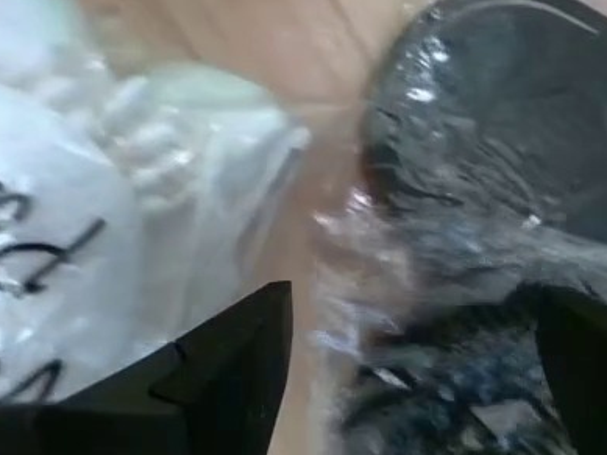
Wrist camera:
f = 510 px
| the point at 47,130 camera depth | 8.8 cm. |
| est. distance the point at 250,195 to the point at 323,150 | 2.8 cm. |
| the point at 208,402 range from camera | 6.6 cm. |
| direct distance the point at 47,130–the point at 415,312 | 8.7 cm. |
